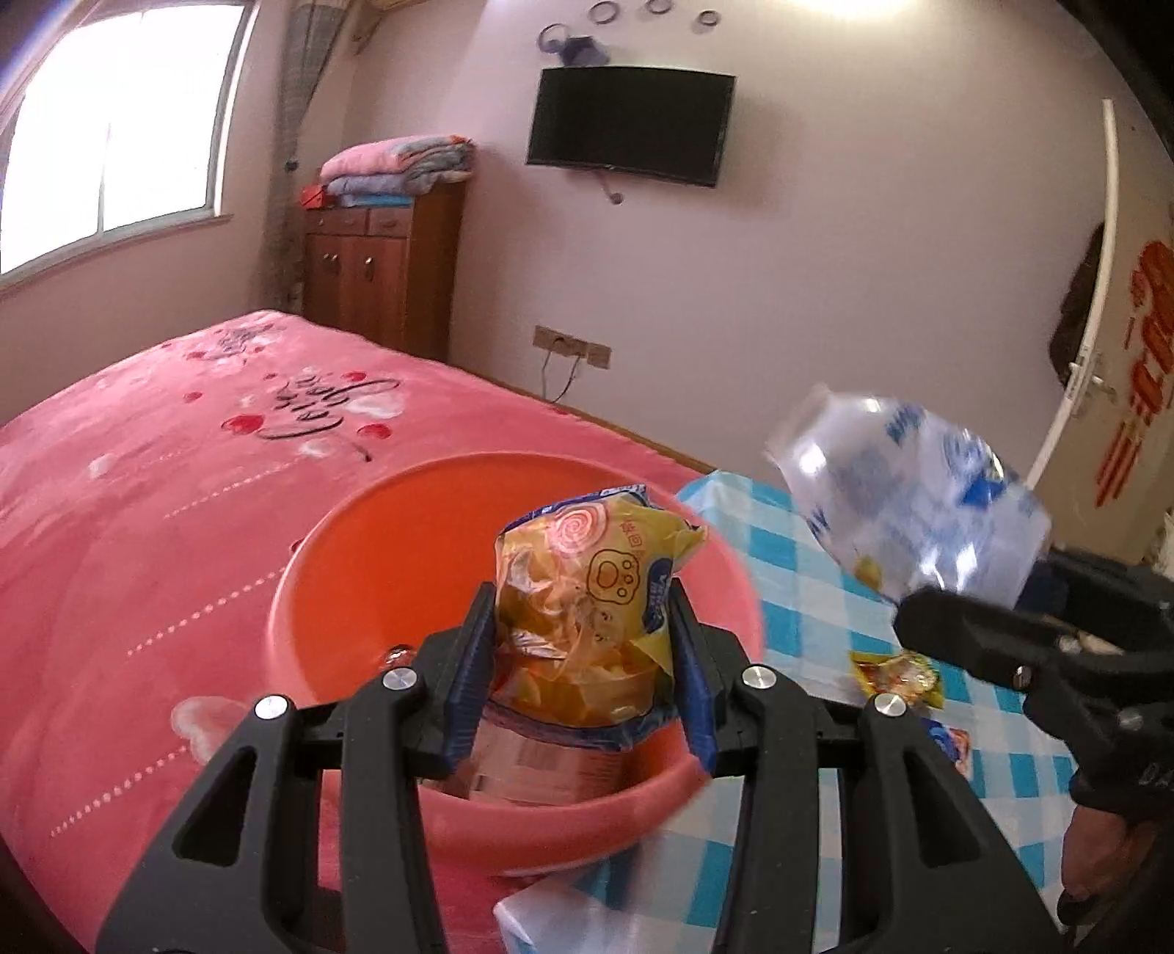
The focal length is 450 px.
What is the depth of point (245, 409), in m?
0.674
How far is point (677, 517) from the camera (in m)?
0.105
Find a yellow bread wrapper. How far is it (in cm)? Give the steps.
Location: (585, 568)
Endpoints: (496, 603), (663, 608)
Span in pixels = sqrt((663 - 496)^2 + (608 - 603)^2) = 167 px
True span ≈ 3.8 cm
Distance from the camera = focal length * true span / span in pixels = 450 * 3.8 / 167 = 10.2 cm
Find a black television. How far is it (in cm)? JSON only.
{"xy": [646, 120], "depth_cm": 113.2}
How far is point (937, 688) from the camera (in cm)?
25.9
